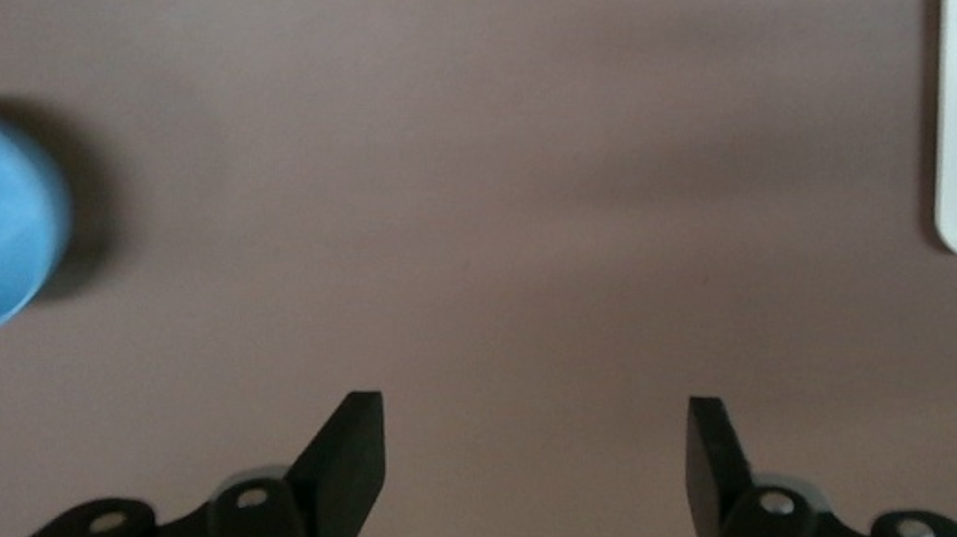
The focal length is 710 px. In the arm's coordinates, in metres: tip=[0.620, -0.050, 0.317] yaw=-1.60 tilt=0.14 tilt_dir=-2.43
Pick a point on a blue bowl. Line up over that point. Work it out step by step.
Blue bowl: at (30, 211)
Going straight down, the gripper lands at: (517, 185)
Offset right in the picture ≈ -0.299 m
Offset up in the picture ≈ -0.003 m
Picture right, in the arm's axes = (cos(yaw), sin(yaw)) = (cos(-1.60), sin(-1.60)) = (-0.029, -1.000)
Picture up, in the arm's axes = (-sin(yaw), cos(yaw)) = (1.000, -0.029)
Move = offset right × picture right + offset up × picture up = -0.299 × (-0.029, -1.000) + (-0.003) × (1.000, -0.029) = (0.006, 0.299) m
Target = tip + move = (0.620, -0.050) + (0.006, 0.299) = (0.626, 0.249) m
Distance to move = √(0.006² + 0.299²) = 0.299 m
Already lined up (within 0.02 m)? 0.299 ≥ 0.02, so no
